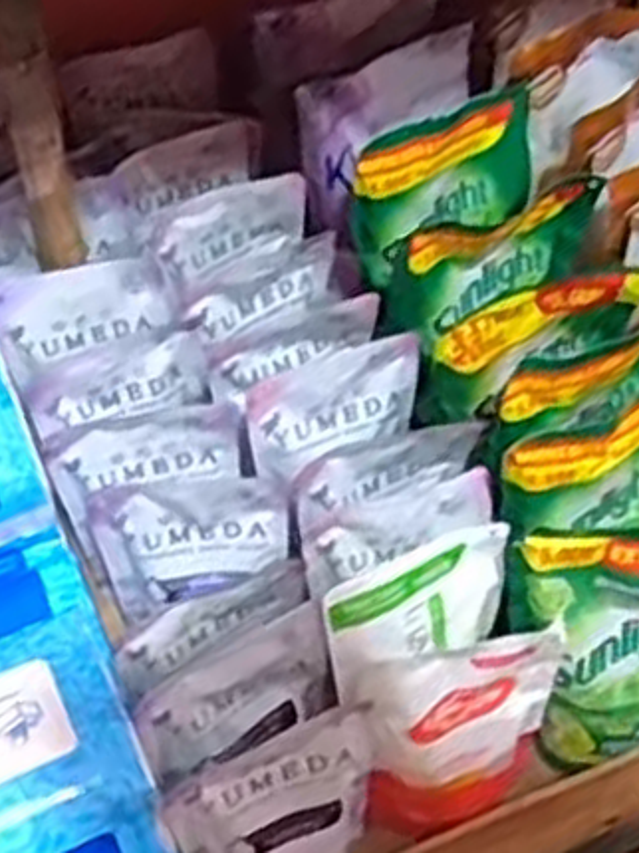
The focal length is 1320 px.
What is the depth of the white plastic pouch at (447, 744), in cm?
56.5
